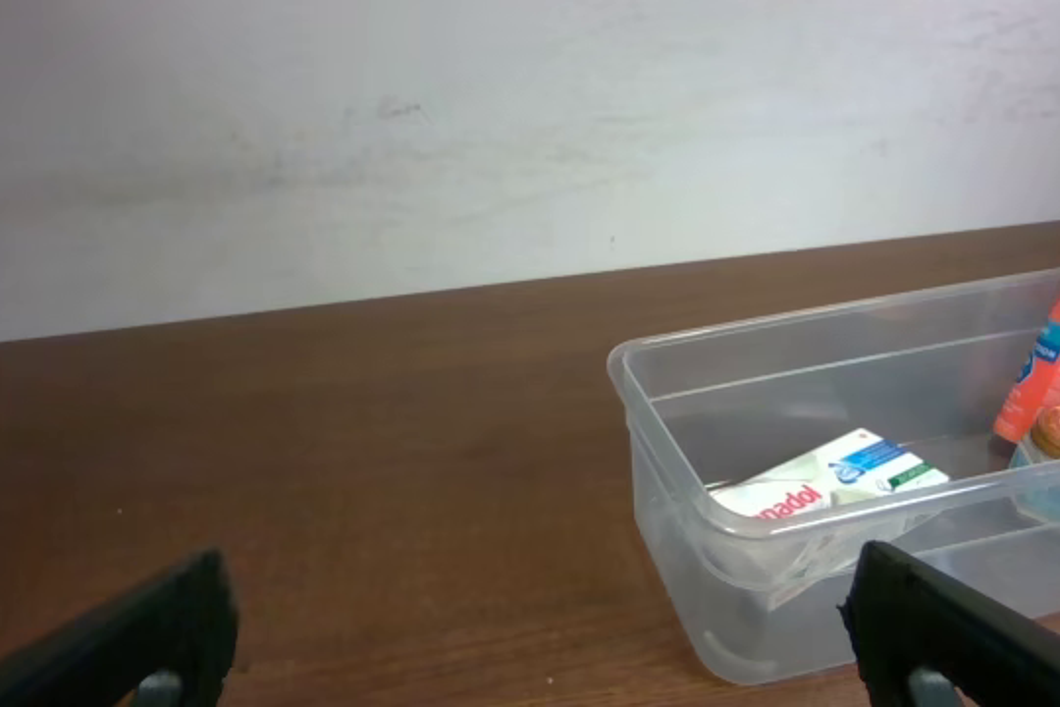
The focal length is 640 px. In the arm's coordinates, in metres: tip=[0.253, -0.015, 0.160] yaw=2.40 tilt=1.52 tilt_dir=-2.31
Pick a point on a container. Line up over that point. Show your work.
Container: at (744, 391)
Where the gripper would land: below the picture
Error right in the picture ≈ 0.094 m
Error up in the picture ≈ 0.207 m
Picture right, in the arm's axes = (cos(yaw), sin(yaw)) = (cos(2.40), sin(2.40)) = (-0.737, 0.675)
Picture up, in the arm's axes = (-sin(yaw), cos(yaw)) = (-0.675, -0.737)
Move = error right · picture right + error up · picture up = 0.094 · (-0.737, 0.675) + 0.207 · (-0.675, -0.737) = (-0.209, -0.089) m
New position = tip + move = (0.253, -0.015) + (-0.209, -0.089) = (0.044, -0.104) m
Length of the move = √((-0.209)² + (-0.089)²) = 0.227 m
Lined up before moving (within 0.02 m)? 0.227 ≥ 0.02, so no
